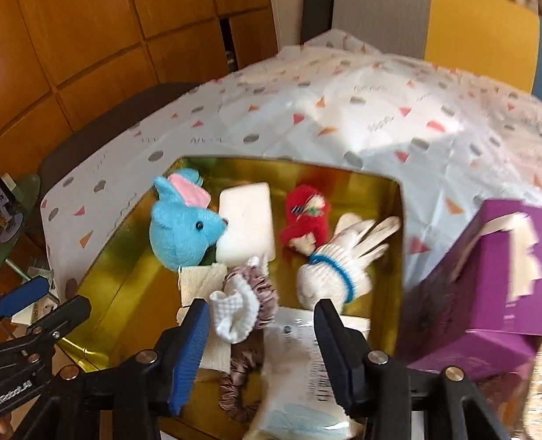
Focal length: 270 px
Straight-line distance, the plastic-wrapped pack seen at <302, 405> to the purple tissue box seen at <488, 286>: 13.3 cm.
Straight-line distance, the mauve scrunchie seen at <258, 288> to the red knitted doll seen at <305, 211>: 9.8 cm.
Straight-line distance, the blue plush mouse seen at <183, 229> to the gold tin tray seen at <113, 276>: 11.5 cm.
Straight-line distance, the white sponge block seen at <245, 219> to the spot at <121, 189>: 26.2 cm.
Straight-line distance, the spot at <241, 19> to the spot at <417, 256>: 132.6 cm.
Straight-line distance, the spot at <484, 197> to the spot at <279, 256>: 31.1 cm.
